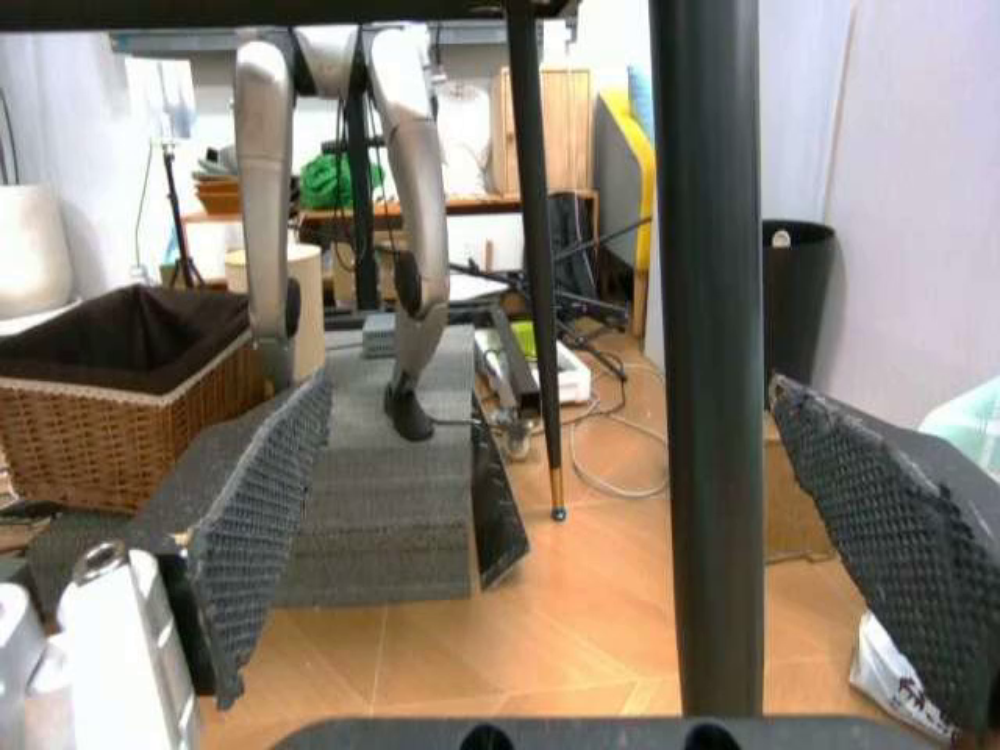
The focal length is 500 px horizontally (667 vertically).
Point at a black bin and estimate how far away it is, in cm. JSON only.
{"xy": [797, 261], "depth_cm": 85.2}
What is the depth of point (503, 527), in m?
0.951
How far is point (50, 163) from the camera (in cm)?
222.0
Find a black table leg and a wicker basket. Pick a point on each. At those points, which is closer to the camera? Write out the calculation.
Black table leg: at (703, 39), depth: about 22.0 cm
Wicker basket: at (85, 446), depth: about 86.1 cm
Depths: 22.0 < 86.1
Answer: black table leg
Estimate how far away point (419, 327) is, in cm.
97.3
